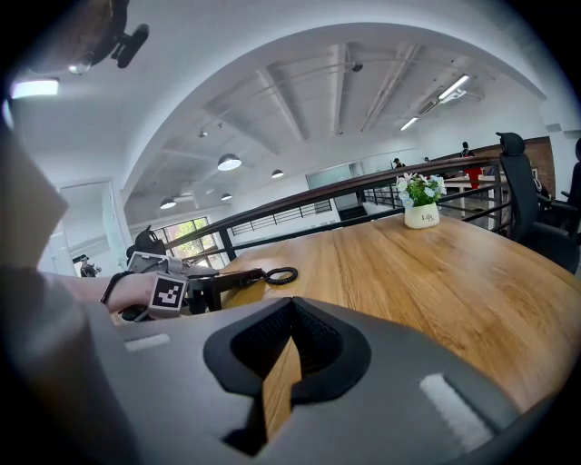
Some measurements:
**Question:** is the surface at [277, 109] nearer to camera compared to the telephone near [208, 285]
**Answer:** No

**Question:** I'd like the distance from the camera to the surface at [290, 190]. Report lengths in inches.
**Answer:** 226.4

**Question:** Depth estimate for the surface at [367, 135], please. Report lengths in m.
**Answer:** 4.430

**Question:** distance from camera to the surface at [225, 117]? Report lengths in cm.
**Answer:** 258.4

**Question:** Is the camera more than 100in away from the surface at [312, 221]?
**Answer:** Yes

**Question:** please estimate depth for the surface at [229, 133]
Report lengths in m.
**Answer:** 3.121

